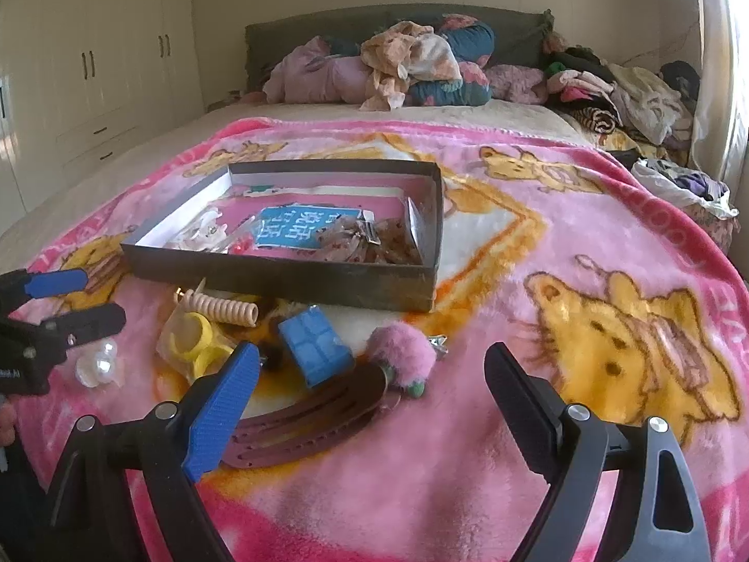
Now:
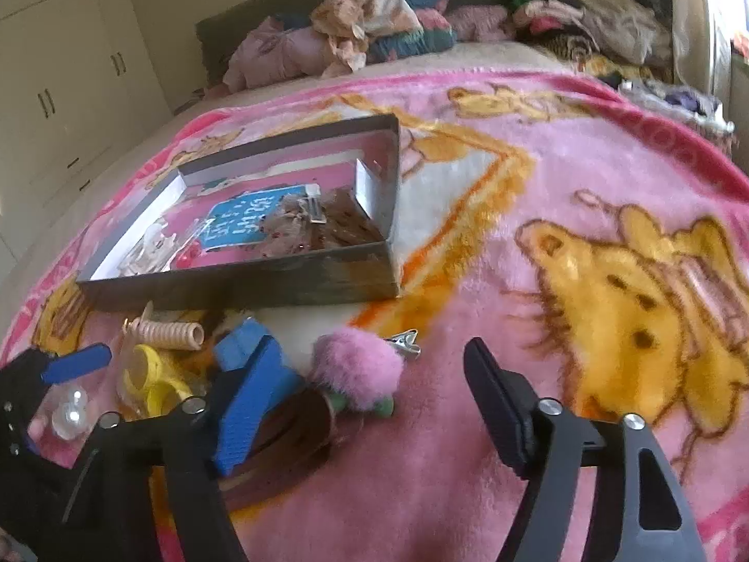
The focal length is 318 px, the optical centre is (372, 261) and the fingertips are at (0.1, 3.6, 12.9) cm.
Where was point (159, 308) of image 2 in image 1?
[209, 286]
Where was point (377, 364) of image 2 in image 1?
[423, 351]
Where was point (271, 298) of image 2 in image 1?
[326, 295]
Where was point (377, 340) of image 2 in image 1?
[422, 335]
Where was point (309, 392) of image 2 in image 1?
[366, 366]
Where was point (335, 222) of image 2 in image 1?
[386, 245]
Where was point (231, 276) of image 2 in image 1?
[281, 273]
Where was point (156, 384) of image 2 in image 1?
[209, 349]
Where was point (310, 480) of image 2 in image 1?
[347, 442]
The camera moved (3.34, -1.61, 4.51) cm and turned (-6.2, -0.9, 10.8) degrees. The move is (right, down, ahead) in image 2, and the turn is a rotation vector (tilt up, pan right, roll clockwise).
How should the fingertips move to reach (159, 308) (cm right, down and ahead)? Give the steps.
Match in image 1: (209, 286)
Lens distortion: too large to triangulate
Estimated depth: about 20.3 cm
Right of the camera: about -16.4 cm
Down from the camera: about 3.6 cm
Offset = (right, down, depth) - fingertips = (-16.4, 3.6, 20.3) - (0.1, 3.6, 12.9) = (-16.5, 0.0, 7.4) cm
Between the fingers? no
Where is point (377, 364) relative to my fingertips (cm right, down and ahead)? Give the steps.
Match in image 1: (423, 351)
Lens distortion: small
Without the rotation = (423, 351) rotated by (6.2, 0.9, -10.8) degrees = (439, 304)
Shift in x = 439 - 377 = 62 px
Pixels from centre = 439 - 372 = 67 px
Depth = (focal length * move right - pixels from centre * move ahead) / shift = (318 * 3.34 - 67 * 4.51) / 62 = (1062.12 - 302.17) / 62 = 759.95 / 62 = 12.3 cm
Right of the camera = (x - centre x) * depth / focal length = (377 - 372) * 12.3 / 318 = 0.2 cm
Down from the camera = (y - centre y) * depth / focal length = (364 - 261) * 12.3 / 318 = 4.0 cm
Offset = (right, down, depth) - fingertips = (0.2, 4.0, 12.3) - (0.1, 3.6, 12.9) = (0.1, 0.4, -0.6) cm
Between the fingers? yes
